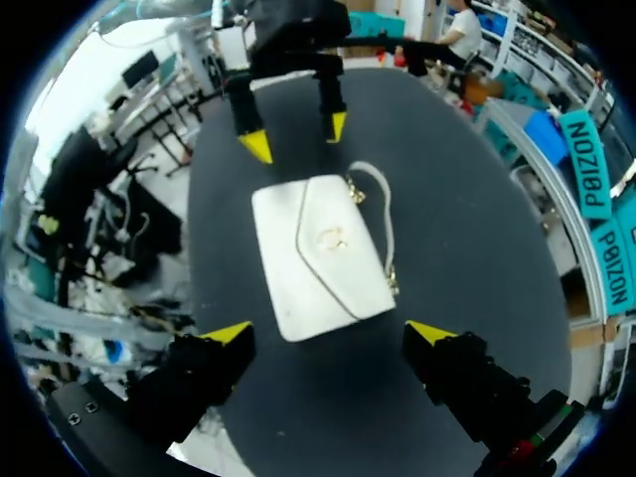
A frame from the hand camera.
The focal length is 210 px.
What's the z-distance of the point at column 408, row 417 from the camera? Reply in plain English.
The camera is separated from the point at column 408, row 417 by 20.5 cm.
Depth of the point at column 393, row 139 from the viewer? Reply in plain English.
From where the picture was taken, the point at column 393, row 139 is about 37.6 cm away.
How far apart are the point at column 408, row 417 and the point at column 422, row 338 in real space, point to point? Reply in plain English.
The actual distance between the point at column 408, row 417 and the point at column 422, row 338 is close to 22.8 cm.
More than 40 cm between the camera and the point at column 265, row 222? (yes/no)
No
